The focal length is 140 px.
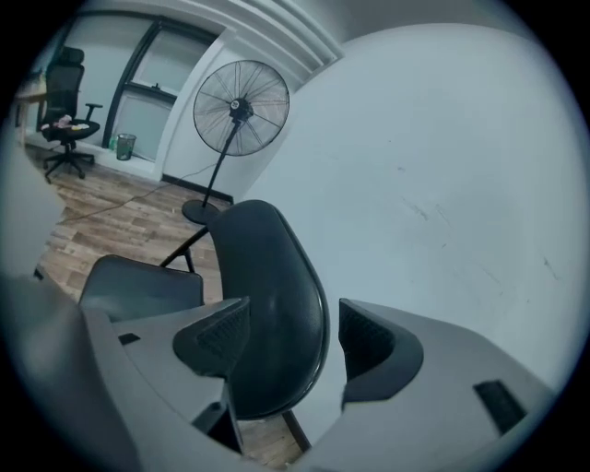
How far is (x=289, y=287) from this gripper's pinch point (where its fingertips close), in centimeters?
8.6

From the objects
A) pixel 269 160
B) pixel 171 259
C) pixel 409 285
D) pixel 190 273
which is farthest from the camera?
pixel 269 160

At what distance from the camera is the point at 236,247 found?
0.873ft

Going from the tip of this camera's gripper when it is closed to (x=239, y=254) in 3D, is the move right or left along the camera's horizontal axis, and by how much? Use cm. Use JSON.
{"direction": "left", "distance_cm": 10.0}

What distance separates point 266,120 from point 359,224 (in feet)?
3.570

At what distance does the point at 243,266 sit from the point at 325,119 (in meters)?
0.870

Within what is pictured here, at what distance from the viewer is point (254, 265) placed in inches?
9.17

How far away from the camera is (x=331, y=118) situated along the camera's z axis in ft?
2.042

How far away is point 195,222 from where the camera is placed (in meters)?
1.135

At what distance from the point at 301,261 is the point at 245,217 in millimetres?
164

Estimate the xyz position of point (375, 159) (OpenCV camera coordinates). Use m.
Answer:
(0.278, -0.251, 0.404)

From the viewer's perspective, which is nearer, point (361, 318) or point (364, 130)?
point (361, 318)

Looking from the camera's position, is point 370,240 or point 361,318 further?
point 370,240

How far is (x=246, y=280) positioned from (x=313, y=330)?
0.450 feet

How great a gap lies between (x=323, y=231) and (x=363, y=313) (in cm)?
46.0

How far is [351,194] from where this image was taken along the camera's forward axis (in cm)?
45.4

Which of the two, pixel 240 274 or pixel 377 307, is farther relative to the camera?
pixel 240 274

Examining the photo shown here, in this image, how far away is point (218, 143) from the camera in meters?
0.946

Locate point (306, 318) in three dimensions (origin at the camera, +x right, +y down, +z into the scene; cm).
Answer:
(1.5, 10.7, 15.8)

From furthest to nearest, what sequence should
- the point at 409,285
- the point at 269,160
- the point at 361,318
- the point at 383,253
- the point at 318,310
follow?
the point at 269,160, the point at 383,253, the point at 409,285, the point at 318,310, the point at 361,318

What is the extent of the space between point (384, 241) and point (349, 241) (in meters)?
0.110

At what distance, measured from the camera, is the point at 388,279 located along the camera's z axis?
0.314 meters

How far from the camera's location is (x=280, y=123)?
0.937m

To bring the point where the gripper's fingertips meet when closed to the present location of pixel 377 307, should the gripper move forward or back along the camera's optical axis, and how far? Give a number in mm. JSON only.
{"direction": "back", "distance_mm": 38}

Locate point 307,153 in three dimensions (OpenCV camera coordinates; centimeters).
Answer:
(7.3, -44.4, 71.0)

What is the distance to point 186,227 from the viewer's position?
1.040m

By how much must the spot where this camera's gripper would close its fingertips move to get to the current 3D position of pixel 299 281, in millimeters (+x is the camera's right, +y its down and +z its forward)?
(14, 14, 80)
